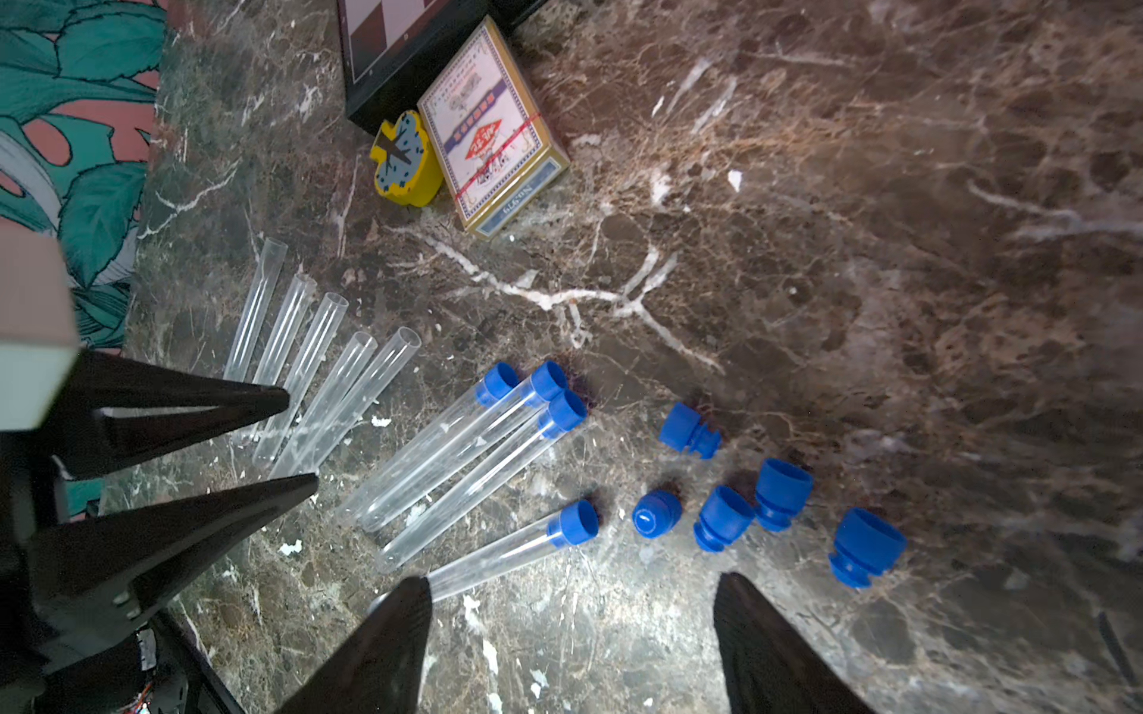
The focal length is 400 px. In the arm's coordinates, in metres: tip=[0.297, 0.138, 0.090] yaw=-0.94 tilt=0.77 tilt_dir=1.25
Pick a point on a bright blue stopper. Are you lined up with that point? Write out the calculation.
Bright blue stopper: at (656, 514)
Where the gripper would land if it went straight down: (648, 537)
Gap right in the picture: about 0.003 m
Gap up in the picture: about 0.008 m
Picture right, in the arm's axes = (cos(yaw), sin(yaw)) = (cos(-0.94), sin(-0.94)) = (0.590, -0.808)
Picture up, in the arm's axes = (-sin(yaw), cos(yaw)) = (0.808, 0.590)
Move = gap right * picture right + gap up * picture up = 0.003 * (0.590, -0.808) + 0.008 * (0.808, 0.590) = (0.008, 0.002) m
Target = tip + move = (0.297, 0.138) + (0.008, 0.002) = (0.305, 0.140) m
Length of the move = sqrt(0.008^2 + 0.002^2) = 0.008 m
Lined up (within 0.02 m)? 0.008 < 0.02, so yes
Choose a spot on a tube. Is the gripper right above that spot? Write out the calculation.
Tube: at (565, 412)
Where the gripper would land if it went straight down: (648, 537)
Gap right in the picture: about -0.038 m
Gap up in the picture: about 0.043 m
Picture right, in the arm's axes = (cos(yaw), sin(yaw)) = (cos(-0.94), sin(-0.94)) = (0.590, -0.808)
Picture up, in the arm's axes = (-sin(yaw), cos(yaw)) = (0.808, 0.590)
Move = gap right * picture right + gap up * picture up = -0.038 * (0.590, -0.808) + 0.043 * (0.808, 0.590) = (0.012, 0.056) m
Target = tip + move = (0.297, 0.138) + (0.012, 0.056) = (0.309, 0.194) m
Length of the move = sqrt(0.012^2 + 0.056^2) = 0.057 m
Lined up (within 0.02 m)? 0.057 >= 0.02, so no
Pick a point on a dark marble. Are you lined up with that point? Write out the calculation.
Dark marble: at (863, 177)
Where the gripper would land if it went straight down: (648, 537)
Gap right in the picture: about 0.075 m
Gap up in the picture: about 0.118 m
Picture right, in the arm's axes = (cos(yaw), sin(yaw)) = (cos(-0.94), sin(-0.94)) = (0.590, -0.808)
Picture up, in the arm's axes = (-sin(yaw), cos(yaw)) = (0.808, 0.590)
Move = gap right * picture right + gap up * picture up = 0.075 * (0.590, -0.808) + 0.118 * (0.808, 0.590) = (0.140, 0.009) m
Target = tip + move = (0.297, 0.138) + (0.140, 0.009) = (0.437, 0.147) m
Length of the move = sqrt(0.140^2 + 0.009^2) = 0.140 m
Lined up (within 0.02 m)? 0.140 >= 0.02, so no
